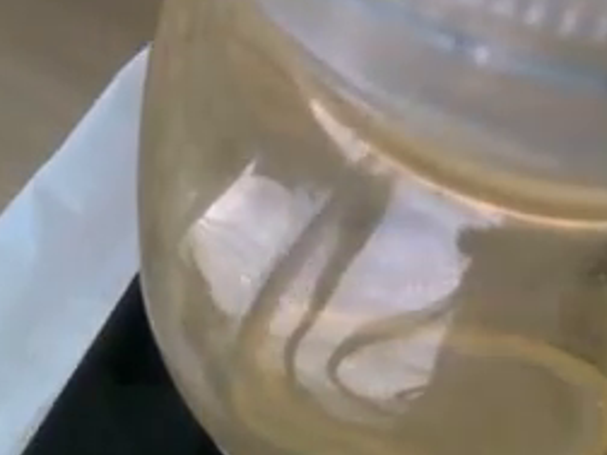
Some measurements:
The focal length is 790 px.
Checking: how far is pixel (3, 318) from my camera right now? 23.1 centimeters
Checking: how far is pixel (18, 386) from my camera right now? 22.8 centimeters
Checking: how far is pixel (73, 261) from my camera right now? 23.9 centimeters
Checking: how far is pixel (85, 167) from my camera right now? 24.5 centimeters
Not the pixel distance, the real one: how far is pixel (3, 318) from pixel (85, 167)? 4.9 centimeters
